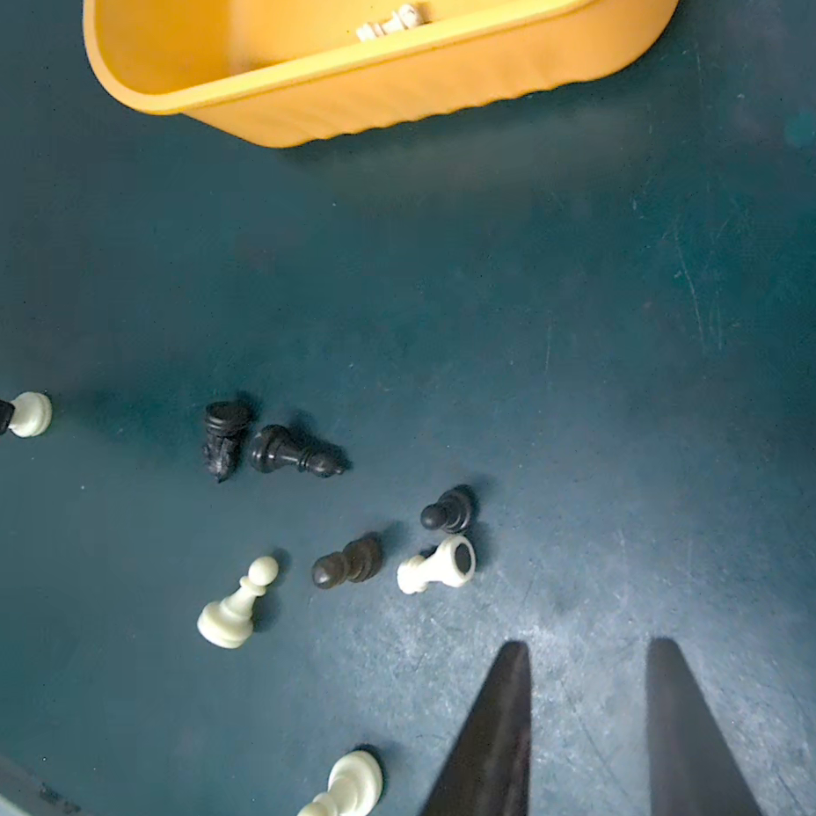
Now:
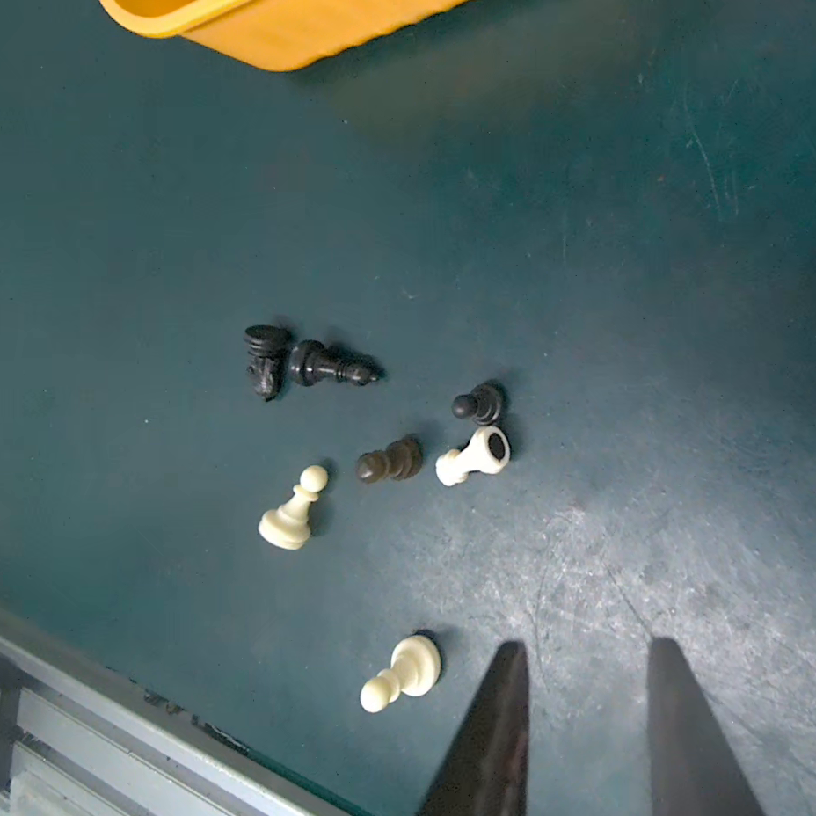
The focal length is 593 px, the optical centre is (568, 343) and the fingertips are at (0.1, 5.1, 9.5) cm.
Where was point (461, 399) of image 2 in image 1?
[430, 509]
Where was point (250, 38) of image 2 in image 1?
[247, 119]
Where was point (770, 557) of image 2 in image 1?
[734, 698]
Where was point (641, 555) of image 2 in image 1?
[604, 684]
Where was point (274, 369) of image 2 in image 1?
[232, 450]
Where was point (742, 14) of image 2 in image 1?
[735, 158]
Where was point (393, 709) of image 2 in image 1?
out of view
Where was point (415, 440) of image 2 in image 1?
[376, 539]
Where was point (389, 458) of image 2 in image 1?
[348, 561]
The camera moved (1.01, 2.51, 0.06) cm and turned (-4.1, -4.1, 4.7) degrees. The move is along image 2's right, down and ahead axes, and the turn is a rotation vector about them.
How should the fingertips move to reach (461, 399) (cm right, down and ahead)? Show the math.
Match in image 1: (430, 509)
Lens distortion: small, but non-square pixels can throw off triangulation
Depth ≈ 22.6 cm
Right of the camera = (x - centre x) × depth / focal length = (461 - 568) × 22.6 / 593 = -4.1 cm
Down from the camera = (y - centre y) × depth / focal length = (399 - 343) × 22.6 / 593 = 2.1 cm
From the fingertips = (right, down, depth) - fingertips = (-4.1, 2.1, 22.6) - (0.1, 5.1, 9.5) = (-4.2, -3.0, 13.1) cm
Between the fingers? no
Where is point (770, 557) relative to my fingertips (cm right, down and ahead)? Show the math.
Match in image 1: (734, 698)
Lens distortion: small, but non-square pixels can throw off triangulation
Depth ≈ 20.6 cm
Right of the camera ≈ 7.0 cm
Down from the camera ≈ 6.9 cm
From the fingertips = (right, down, depth) - fingertips = (7.0, 6.9, 20.6) - (0.1, 5.1, 9.5) = (6.9, 1.8, 11.1) cm
Between the fingers? no
